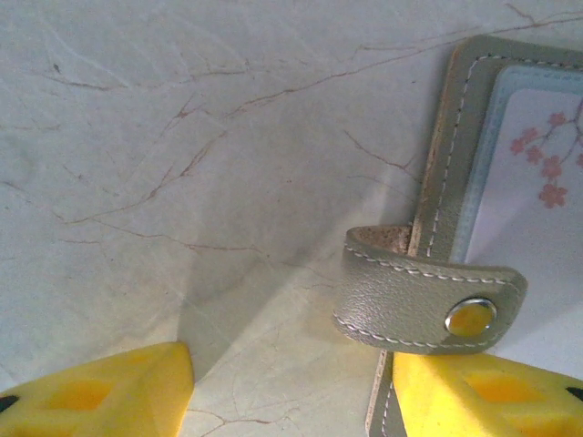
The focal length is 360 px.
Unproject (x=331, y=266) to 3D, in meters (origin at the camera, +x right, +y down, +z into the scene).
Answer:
(0.011, 0.011, 0.084)

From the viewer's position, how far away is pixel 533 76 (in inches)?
2.92

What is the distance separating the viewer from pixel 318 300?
0.086m

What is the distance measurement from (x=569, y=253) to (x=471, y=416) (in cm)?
5.6

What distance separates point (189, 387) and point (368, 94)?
8.3 cm

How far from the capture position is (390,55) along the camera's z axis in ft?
0.235

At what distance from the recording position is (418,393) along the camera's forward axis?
0.076m

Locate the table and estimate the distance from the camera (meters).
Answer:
(182, 137), 0.073 meters

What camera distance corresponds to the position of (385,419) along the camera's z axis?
0.303 ft

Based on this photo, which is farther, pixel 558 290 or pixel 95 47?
pixel 558 290

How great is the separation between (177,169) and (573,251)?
0.096 metres

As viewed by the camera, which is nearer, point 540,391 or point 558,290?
point 540,391

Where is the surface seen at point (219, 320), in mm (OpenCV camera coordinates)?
(-16, 24, 86)

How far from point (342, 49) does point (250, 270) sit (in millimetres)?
51

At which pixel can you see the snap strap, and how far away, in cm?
(419,296), 6.4 cm

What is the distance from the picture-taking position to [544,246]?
0.086 metres

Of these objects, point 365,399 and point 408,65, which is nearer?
point 408,65

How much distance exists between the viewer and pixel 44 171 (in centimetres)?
7.4

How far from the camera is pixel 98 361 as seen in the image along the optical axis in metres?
0.075
